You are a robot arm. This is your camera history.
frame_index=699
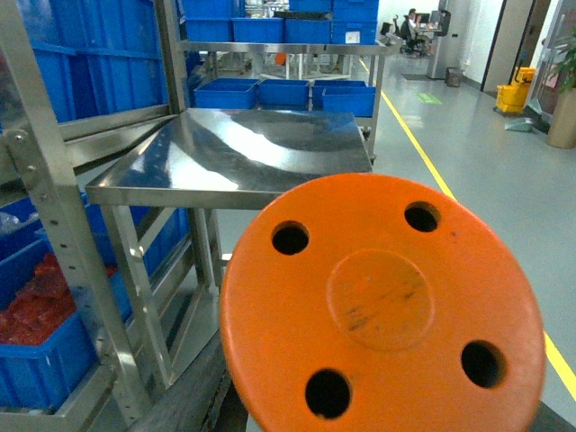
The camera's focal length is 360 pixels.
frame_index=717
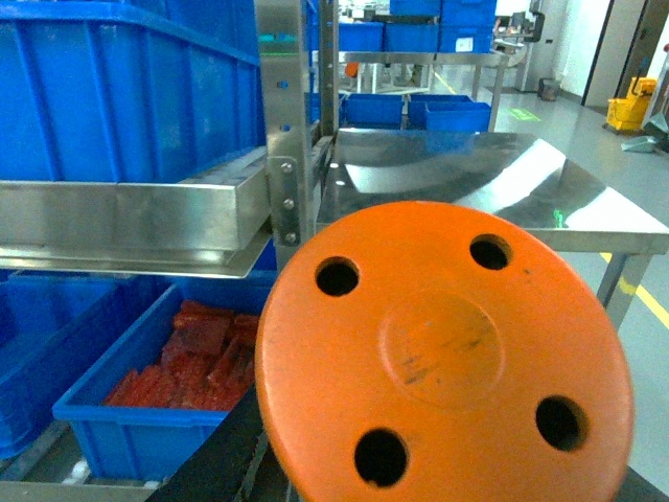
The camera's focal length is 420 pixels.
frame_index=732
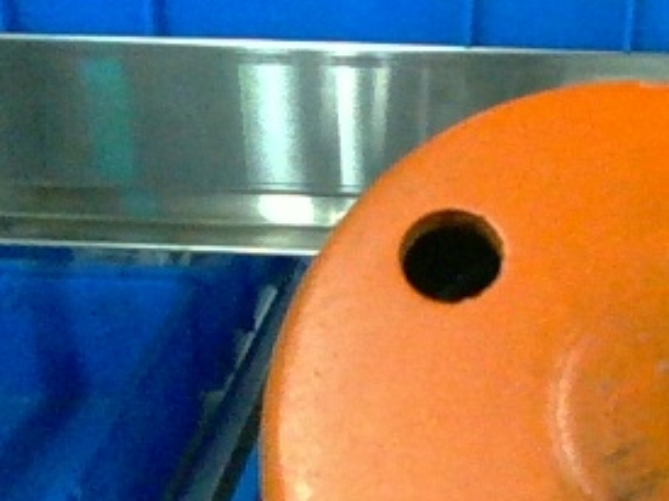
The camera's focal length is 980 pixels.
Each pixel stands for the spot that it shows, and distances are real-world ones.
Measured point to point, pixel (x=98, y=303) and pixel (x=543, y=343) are 1087 mm apart.
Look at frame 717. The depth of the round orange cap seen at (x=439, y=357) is 74 mm.
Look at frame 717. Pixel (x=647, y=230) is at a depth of 633 mm.
